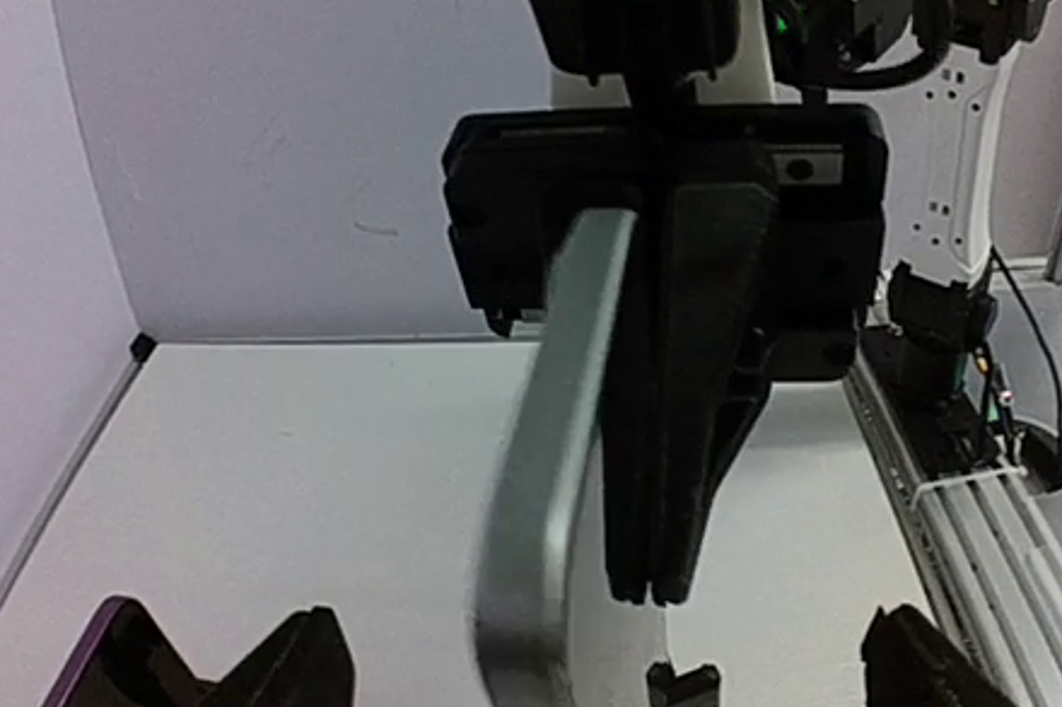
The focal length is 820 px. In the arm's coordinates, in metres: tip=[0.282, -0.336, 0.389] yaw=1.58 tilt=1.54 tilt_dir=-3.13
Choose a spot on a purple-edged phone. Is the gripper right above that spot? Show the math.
Purple-edged phone: at (124, 686)
Going straight down, the gripper lands: below the image
Gap right in the image ≈ -0.158 m
Gap up in the image ≈ 0.056 m
Image right, in the arm's axes = (cos(yaw), sin(yaw)) = (cos(1.58), sin(1.58)) = (-0.009, 1.000)
Image up, in the arm's axes = (-sin(yaw), cos(yaw)) = (-1.000, -0.009)
Move = gap right × image right + gap up × image up = -0.158 × (-0.009, 1.000) + 0.056 × (-1.000, -0.009) = (-0.055, -0.159) m
Goal = tip + move = (0.282, -0.336) + (-0.055, -0.159) = (0.227, -0.495) m
Distance to move = √((-0.055)² + (-0.159)²) = 0.168 m
Lined up (within 0.02 m)? 0.168 ≥ 0.02, so no
